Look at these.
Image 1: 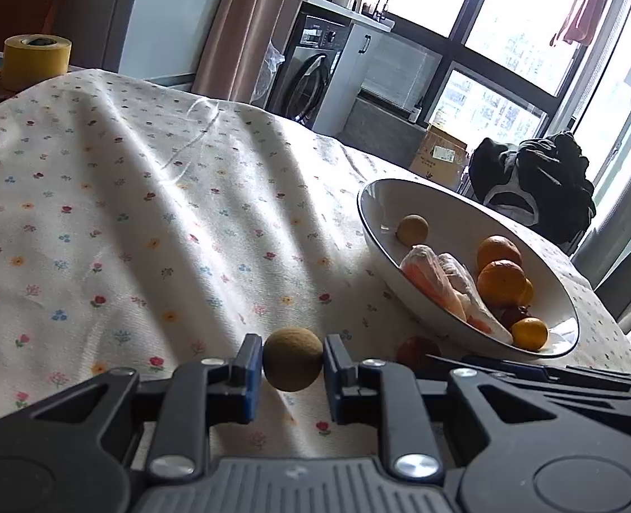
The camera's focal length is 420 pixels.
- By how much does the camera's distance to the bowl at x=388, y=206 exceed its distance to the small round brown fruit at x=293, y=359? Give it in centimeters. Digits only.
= 20.5
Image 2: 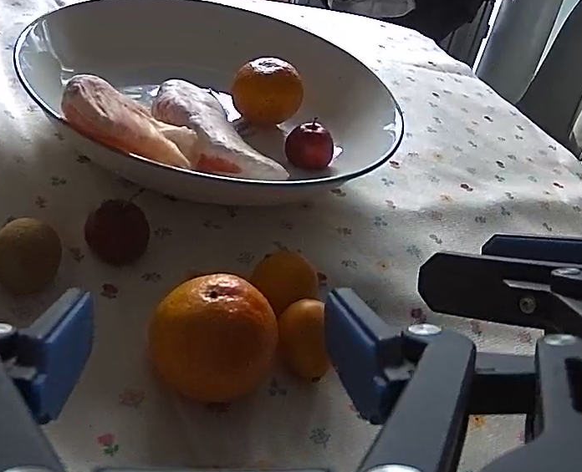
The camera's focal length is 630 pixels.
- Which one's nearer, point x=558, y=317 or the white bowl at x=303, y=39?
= point x=558, y=317
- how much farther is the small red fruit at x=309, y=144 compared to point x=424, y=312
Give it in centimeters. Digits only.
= 4.4
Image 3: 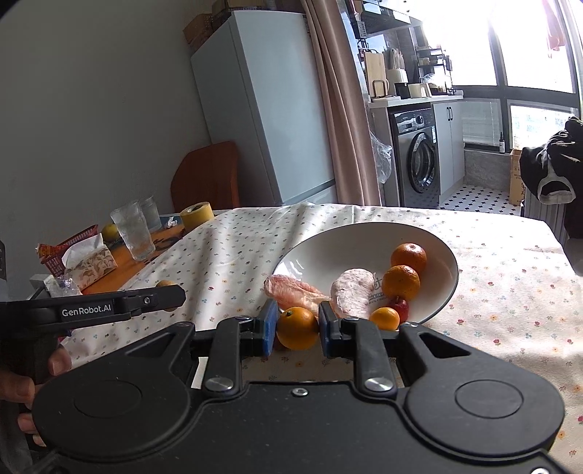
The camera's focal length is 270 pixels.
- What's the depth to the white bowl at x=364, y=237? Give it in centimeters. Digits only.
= 36.7
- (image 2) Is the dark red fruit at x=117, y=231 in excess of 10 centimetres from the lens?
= yes
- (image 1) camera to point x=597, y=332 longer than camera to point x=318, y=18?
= no
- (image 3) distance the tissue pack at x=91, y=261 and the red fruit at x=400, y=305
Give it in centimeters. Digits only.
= 63.3
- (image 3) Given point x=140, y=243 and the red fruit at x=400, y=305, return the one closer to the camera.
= red fruit at x=400, y=305
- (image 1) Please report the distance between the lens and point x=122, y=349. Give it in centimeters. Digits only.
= 16.9
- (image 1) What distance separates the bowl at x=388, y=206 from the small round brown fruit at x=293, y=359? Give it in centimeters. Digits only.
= 22.9
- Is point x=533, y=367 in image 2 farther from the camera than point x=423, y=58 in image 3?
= no
